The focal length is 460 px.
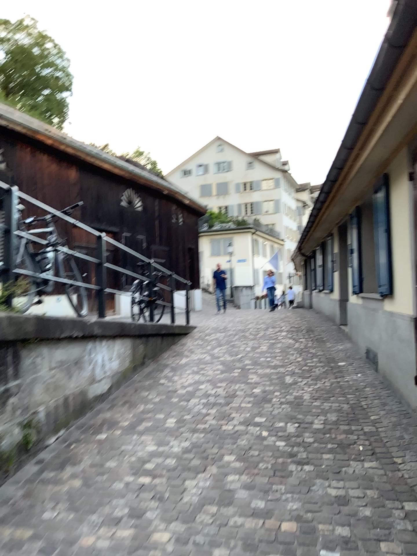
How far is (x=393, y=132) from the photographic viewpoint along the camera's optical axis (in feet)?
12.3

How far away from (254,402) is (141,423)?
1.17 metres

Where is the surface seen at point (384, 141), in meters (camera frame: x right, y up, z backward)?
(1.53, 1.13, -4.00)

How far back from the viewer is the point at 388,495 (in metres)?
2.78

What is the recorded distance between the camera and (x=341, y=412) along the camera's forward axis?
13.8 ft

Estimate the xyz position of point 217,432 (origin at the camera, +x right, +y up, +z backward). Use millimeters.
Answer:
(79, -1323, -3820)

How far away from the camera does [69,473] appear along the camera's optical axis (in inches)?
123

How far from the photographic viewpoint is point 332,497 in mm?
2760

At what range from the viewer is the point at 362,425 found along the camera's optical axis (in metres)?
3.86

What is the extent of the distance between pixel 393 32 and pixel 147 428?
340cm

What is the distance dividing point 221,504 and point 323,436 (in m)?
1.26

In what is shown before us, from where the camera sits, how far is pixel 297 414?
418 centimetres

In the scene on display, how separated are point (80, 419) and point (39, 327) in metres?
1.16

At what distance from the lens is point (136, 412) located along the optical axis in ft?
14.4

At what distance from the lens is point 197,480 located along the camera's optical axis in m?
3.02

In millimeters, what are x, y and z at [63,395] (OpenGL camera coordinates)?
(-1249, -1066, -3998)
